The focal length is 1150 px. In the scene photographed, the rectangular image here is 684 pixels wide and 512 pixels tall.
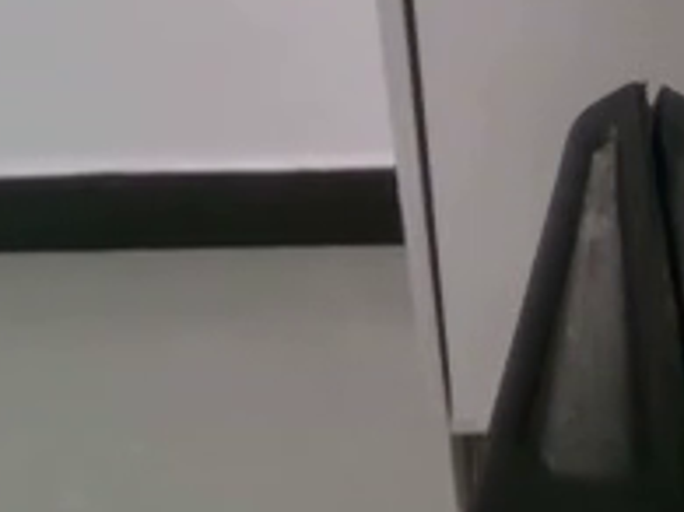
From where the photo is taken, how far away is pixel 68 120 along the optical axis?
0.879 metres

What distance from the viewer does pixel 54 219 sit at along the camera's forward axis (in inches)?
37.02

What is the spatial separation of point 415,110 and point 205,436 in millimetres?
448

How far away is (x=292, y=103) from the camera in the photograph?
0.848 m

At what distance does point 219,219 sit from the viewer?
3.035 feet

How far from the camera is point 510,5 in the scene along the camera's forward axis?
402mm

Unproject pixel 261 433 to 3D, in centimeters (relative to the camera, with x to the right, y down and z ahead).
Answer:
(-5.1, 12.1, 82.8)

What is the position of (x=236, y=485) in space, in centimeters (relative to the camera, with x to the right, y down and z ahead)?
(-6.5, 15.1, 80.2)

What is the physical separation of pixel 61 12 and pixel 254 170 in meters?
0.177

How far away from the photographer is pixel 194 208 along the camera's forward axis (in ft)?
3.020

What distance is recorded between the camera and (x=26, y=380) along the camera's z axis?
0.887 metres

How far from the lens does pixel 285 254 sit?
92.9 cm

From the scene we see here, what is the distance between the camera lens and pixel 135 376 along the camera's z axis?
2.873 feet

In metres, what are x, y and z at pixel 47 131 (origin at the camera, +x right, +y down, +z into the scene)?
(-0.209, -0.092, 0.889)
